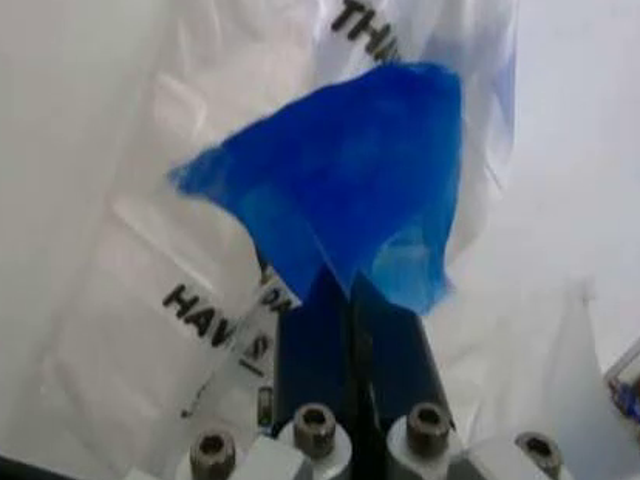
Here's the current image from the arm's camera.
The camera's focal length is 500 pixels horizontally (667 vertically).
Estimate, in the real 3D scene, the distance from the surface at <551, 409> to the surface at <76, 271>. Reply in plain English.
It comes to 581mm.
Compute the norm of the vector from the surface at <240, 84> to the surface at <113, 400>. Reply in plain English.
164mm
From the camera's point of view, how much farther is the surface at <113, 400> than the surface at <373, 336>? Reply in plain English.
191mm.
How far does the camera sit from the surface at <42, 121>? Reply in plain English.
314mm or so.
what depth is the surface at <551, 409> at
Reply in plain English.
It's 651mm away.
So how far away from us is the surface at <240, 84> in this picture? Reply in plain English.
Maybe 301mm.
